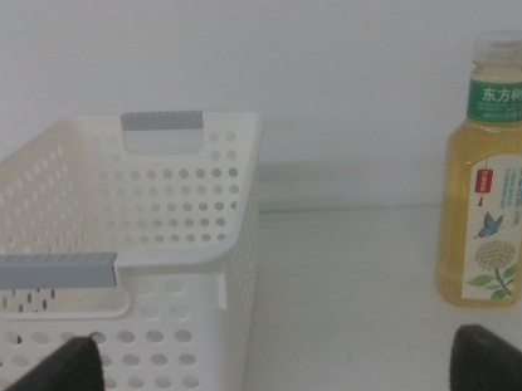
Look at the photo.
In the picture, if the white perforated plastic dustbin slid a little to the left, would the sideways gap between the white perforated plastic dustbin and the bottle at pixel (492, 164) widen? yes
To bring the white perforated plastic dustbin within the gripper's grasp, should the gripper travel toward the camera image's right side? no
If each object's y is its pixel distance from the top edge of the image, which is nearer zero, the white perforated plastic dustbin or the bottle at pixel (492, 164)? the bottle
